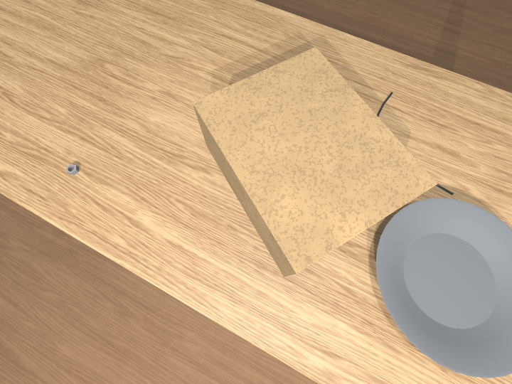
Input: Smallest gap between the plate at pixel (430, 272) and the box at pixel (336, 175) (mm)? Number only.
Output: 6
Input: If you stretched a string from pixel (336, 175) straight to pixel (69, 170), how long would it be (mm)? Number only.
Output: 357
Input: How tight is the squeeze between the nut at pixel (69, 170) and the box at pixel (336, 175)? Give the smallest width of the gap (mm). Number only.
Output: 183
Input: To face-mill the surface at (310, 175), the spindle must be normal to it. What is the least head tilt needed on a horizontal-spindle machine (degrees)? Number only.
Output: 90
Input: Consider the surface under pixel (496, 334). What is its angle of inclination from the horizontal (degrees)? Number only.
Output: 24
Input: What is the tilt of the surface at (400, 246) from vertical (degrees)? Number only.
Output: 67
